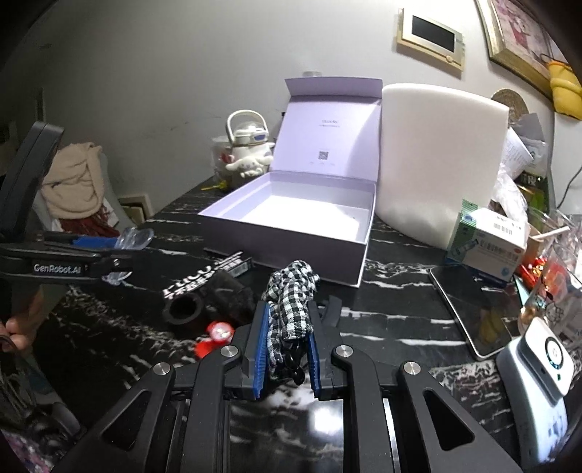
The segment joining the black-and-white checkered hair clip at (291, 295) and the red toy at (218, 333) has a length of 9.3 cm.
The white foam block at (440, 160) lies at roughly 24.9 cm from the camera.
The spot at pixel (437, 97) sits 20.1 cm from the camera.
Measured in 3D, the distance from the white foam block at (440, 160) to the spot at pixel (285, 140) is 32.1 cm.
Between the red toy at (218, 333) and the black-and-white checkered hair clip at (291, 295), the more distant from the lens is the red toy.
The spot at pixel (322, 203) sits 43.5 cm from the camera.
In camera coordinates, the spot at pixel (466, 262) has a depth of 24.4 cm.
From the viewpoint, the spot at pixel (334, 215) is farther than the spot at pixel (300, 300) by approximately 28.5 cm.
